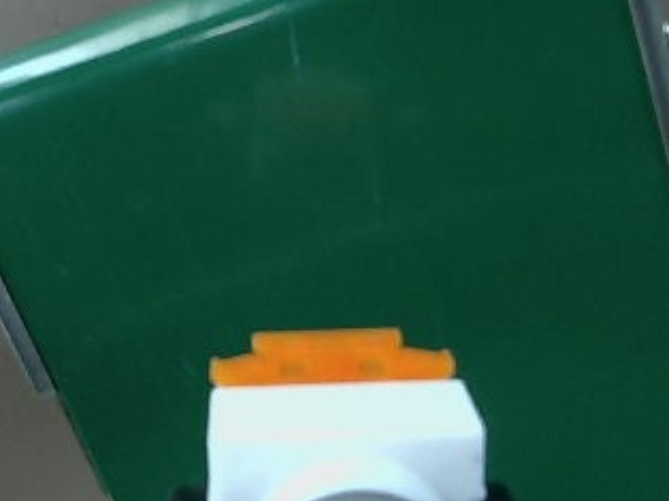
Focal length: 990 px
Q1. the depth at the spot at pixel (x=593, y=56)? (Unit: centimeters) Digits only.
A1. 21.1

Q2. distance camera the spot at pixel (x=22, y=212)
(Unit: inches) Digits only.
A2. 8.6

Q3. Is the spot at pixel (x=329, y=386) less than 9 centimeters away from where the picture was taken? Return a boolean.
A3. false

